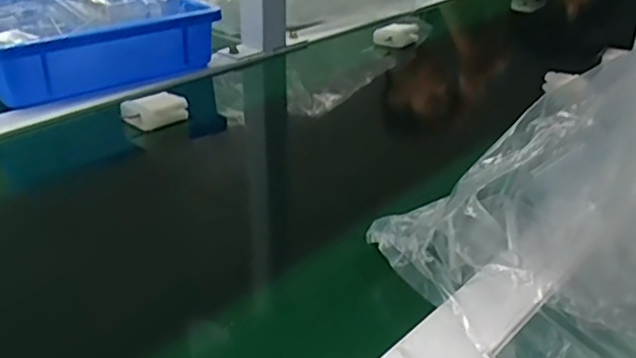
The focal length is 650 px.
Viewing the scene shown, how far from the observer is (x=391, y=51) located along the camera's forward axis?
0.820 metres

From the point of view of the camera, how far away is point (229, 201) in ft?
2.915

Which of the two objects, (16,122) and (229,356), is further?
(229,356)

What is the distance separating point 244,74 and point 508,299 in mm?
509

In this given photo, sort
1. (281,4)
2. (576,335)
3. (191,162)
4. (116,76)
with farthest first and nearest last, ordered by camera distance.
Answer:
(191,162), (281,4), (116,76), (576,335)

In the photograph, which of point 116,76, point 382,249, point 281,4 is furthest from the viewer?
point 281,4

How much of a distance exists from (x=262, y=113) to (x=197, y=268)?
0.254 meters

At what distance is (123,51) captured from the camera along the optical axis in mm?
638

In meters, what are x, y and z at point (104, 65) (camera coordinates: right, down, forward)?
(-0.208, -0.111, 0.635)

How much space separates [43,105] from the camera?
609 mm

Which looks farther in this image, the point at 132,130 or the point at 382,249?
the point at 132,130

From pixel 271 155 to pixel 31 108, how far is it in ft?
1.022

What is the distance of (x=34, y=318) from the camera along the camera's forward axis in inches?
35.60

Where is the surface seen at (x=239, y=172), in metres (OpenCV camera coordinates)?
(-0.105, -0.008, 0.863)

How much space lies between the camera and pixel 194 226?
2.959 ft

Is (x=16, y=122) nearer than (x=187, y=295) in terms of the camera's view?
Yes

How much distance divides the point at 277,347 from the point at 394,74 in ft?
3.556

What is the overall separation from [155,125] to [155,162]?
29.8 centimetres

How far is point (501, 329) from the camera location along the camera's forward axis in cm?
35.1

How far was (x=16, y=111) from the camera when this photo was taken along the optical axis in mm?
603

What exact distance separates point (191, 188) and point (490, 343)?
2.007 ft

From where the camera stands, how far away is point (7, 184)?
33.87 inches

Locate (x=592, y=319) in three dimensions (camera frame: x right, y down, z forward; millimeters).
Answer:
(145, 74, 344)
